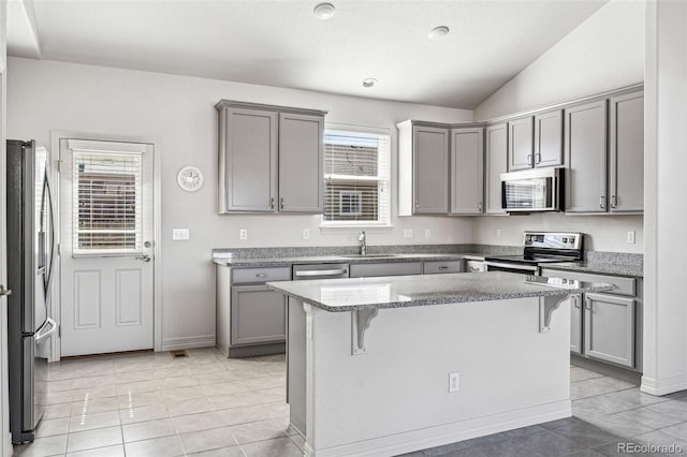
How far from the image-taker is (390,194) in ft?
19.4

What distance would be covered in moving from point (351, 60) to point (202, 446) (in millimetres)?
3644

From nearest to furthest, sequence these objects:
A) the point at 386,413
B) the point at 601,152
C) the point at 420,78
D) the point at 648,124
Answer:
the point at 386,413 → the point at 648,124 → the point at 601,152 → the point at 420,78

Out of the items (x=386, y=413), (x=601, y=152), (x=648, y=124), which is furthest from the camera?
(x=601, y=152)

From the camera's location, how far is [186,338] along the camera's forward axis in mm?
4996

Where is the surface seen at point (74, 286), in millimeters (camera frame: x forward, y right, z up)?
(4598, -2364, -514)

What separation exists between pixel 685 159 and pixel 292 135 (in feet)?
10.7

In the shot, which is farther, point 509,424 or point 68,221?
point 68,221

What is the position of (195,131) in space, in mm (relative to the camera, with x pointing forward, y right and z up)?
(5000, -1411, 929)

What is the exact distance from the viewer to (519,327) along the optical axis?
10.1 ft

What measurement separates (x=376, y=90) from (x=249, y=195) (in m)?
1.85

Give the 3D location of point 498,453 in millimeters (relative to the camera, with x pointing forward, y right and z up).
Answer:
(2723, 808, -1171)

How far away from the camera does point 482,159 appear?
18.7ft

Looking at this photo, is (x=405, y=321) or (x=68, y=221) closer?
(x=405, y=321)

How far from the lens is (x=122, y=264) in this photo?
477 cm

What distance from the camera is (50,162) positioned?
450cm

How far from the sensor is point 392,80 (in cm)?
547

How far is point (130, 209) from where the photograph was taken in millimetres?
4785

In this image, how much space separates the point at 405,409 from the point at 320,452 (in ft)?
1.66

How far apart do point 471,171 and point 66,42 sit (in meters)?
4.05

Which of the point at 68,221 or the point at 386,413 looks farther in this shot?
the point at 68,221

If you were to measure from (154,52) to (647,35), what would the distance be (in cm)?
389

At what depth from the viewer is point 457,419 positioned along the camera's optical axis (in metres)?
2.91
